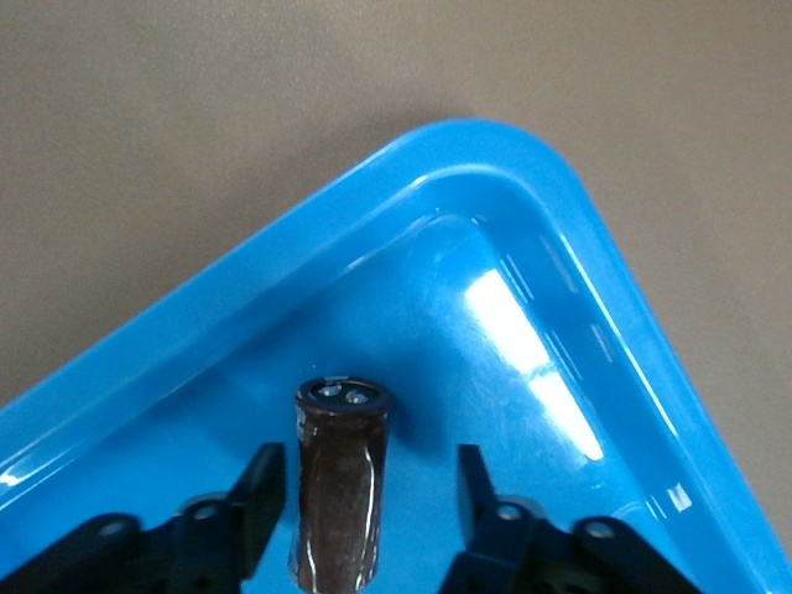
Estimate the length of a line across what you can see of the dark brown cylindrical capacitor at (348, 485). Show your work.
Physical size: about 2.3 cm
Endpoints: (300, 484), (382, 487)
Size in pixels = sqrt((382 - 300)^2 + (487 - 484)^2) = 82 px
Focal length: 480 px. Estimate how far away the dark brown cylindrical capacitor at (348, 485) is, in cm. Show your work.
Distance = focal length * physical size / size in pixels = 480 * 2.3 / 82 = 13.5 cm
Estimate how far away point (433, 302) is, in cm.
15.3
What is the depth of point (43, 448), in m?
0.128
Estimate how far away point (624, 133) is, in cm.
15.3
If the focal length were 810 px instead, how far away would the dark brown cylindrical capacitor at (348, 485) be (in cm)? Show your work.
Distance = focal length * physical size / size in pixels = 810 * 2.3 / 82 = 22.7 cm
